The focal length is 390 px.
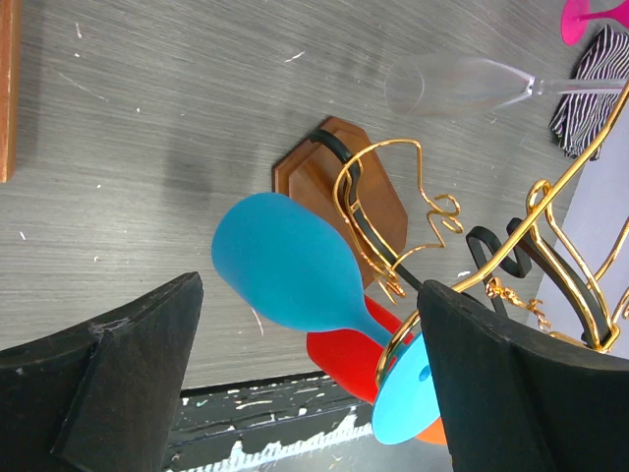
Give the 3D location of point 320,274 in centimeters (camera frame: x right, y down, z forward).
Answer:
(0.4, 2.2, 22.5)

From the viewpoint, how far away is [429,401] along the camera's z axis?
18.8cm

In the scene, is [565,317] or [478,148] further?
[565,317]

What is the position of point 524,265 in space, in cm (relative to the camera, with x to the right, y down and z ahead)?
(13.7, 1.8, 24.9)

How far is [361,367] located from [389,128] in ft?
0.962

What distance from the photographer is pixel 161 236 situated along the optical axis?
0.367 metres

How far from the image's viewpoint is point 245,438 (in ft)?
1.625

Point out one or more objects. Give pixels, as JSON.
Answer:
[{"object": "hanging blue glass", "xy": [290, 265]}]

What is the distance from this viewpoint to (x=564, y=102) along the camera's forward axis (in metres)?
0.642

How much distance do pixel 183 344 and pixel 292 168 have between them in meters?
0.296

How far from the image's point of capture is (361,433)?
62.6cm

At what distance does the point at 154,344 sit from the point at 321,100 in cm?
35.9

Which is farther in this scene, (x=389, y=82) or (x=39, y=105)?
(x=389, y=82)

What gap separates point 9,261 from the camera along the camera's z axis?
30.9 cm

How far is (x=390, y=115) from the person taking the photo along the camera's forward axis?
18.41 inches

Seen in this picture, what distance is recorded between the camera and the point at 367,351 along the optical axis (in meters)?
0.311

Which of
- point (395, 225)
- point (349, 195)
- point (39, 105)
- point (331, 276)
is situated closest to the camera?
point (331, 276)

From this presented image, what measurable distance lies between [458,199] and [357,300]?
1.371 feet
